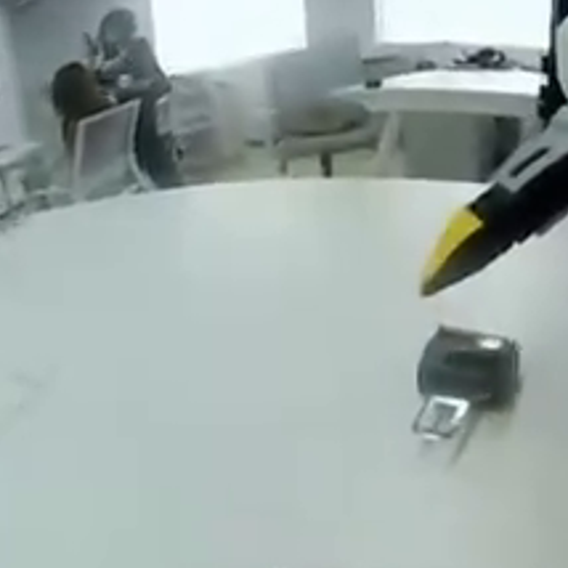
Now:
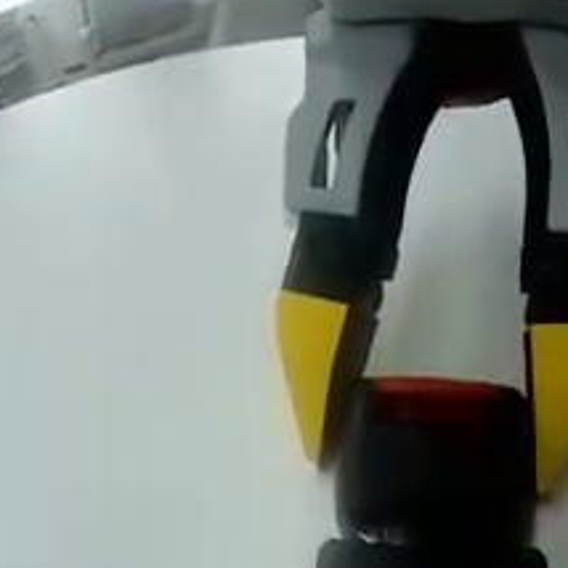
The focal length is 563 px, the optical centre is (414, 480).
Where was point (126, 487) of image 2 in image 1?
[186, 516]
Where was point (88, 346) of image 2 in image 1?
[190, 418]
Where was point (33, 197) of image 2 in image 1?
[180, 287]
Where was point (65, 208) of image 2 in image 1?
[201, 305]
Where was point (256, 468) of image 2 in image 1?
[268, 524]
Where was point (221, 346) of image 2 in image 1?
[275, 441]
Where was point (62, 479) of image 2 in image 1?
[148, 501]
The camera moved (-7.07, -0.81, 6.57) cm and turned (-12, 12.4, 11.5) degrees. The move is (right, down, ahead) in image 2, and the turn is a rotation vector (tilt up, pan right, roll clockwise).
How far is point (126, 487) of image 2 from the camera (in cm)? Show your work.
Same point in image 1: (186, 516)
Lens distortion: too large to triangulate
Estimated depth ≈ 16.0 cm
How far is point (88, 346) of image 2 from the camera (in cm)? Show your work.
Same point in image 1: (190, 418)
Lens distortion: too large to triangulate
Estimated depth ≈ 19.4 cm
